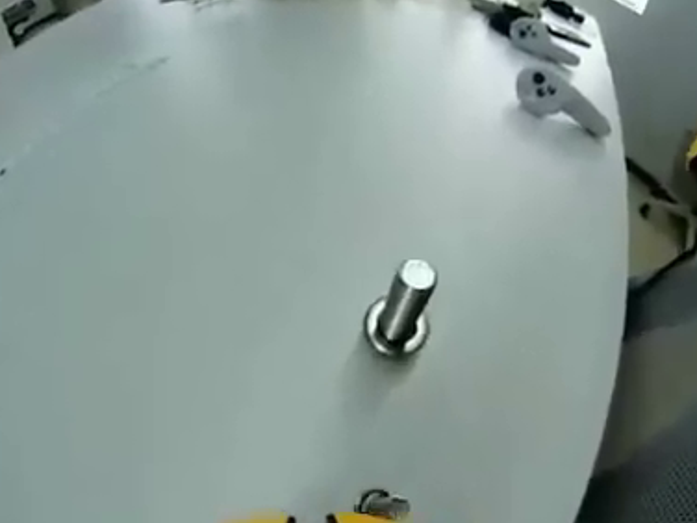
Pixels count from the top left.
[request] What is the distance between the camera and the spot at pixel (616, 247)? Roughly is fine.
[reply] 12 inches
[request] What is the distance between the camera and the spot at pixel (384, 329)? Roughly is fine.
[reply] 8 inches
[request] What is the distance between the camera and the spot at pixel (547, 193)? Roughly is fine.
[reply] 13 inches
